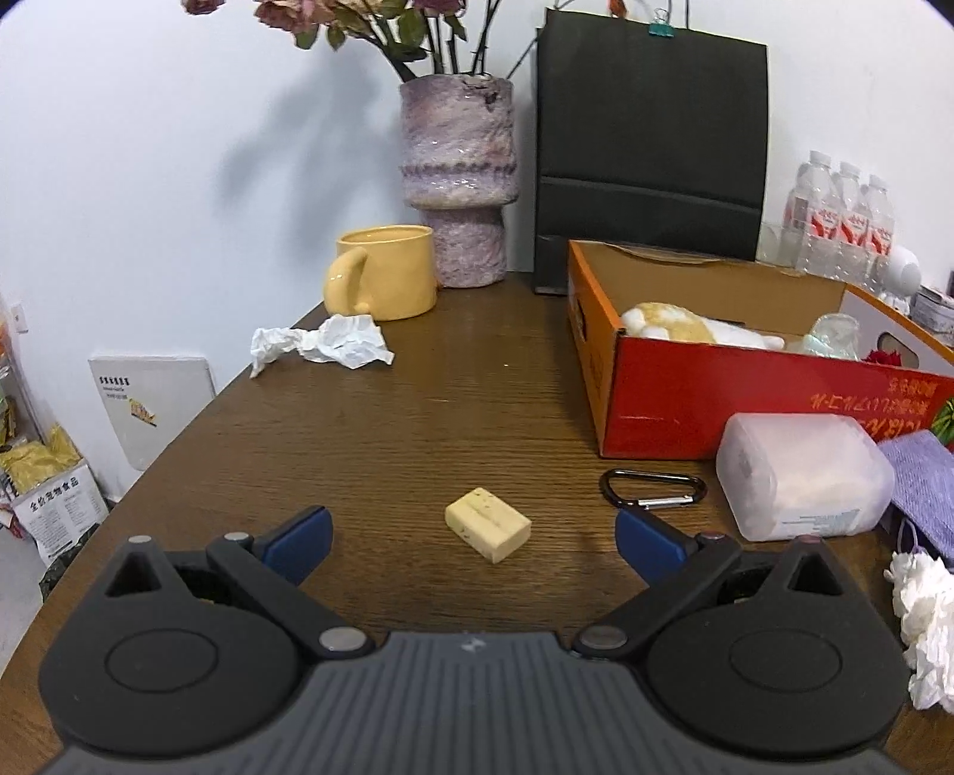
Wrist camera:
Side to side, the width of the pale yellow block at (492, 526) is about 3.3 cm.
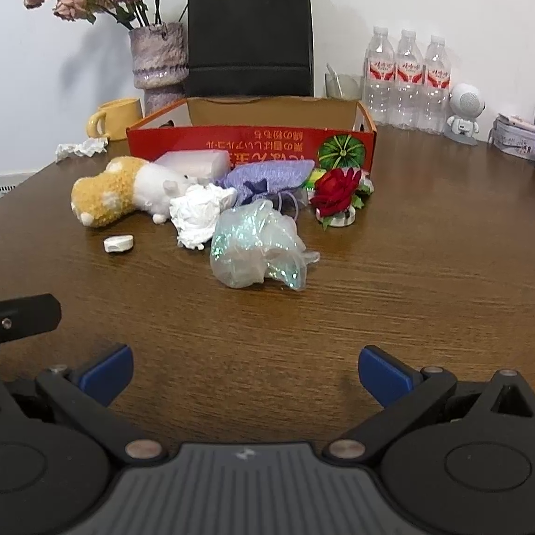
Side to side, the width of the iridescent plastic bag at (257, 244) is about 6.6 cm.
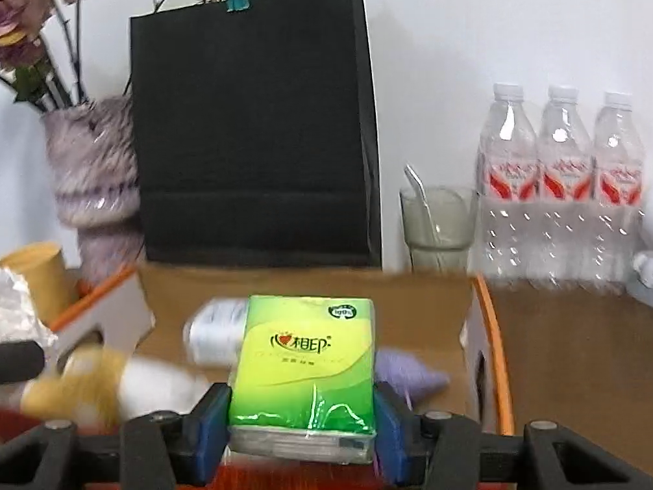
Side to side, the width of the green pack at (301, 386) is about 4.1 cm.
